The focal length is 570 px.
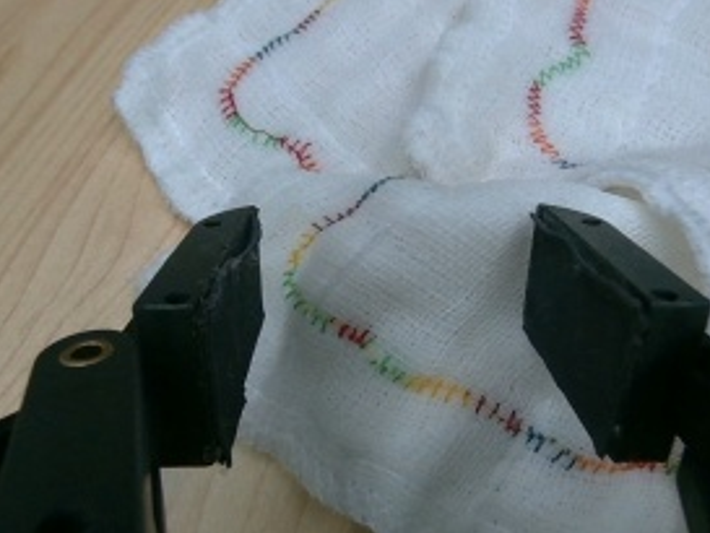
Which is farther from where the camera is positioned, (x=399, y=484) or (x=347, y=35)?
(x=347, y=35)

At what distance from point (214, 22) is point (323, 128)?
5.4 cm

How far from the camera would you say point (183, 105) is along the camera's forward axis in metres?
0.16

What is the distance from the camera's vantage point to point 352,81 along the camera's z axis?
0.16m

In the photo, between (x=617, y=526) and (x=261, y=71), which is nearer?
(x=617, y=526)

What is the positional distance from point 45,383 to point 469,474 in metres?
0.07

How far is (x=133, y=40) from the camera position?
6.77 inches

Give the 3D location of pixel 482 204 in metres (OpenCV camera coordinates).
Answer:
(0.024, -0.012, 0.105)

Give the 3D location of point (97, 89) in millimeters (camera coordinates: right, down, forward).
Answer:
(-75, -52, 164)

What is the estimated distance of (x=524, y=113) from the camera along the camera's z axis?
0.15m

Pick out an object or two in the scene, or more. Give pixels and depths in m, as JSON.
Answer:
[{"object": "cloth", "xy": [651, 71], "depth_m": 0.150}]

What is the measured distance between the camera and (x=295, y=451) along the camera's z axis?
119 millimetres

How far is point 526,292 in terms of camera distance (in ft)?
0.34

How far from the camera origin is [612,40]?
0.15 meters

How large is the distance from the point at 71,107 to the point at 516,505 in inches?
6.07

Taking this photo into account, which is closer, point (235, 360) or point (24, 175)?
point (235, 360)

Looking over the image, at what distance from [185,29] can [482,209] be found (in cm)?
11.8

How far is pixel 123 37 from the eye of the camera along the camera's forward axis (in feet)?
0.57
